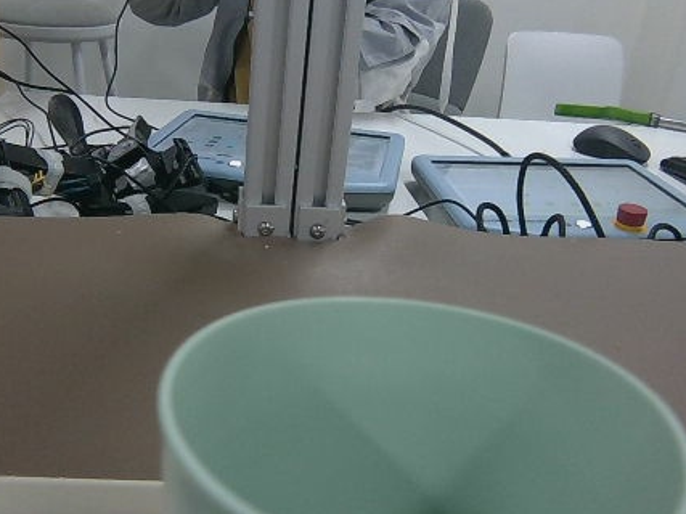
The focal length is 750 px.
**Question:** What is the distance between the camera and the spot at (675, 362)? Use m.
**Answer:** about 0.40 meters

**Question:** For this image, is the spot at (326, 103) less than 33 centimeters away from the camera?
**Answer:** no

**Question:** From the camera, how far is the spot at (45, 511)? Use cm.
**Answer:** about 26 centimeters

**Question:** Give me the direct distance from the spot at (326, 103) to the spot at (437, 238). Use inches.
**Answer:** about 5 inches

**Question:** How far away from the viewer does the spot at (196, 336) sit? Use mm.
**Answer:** about 141 millimeters

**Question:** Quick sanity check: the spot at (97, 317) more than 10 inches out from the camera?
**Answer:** yes

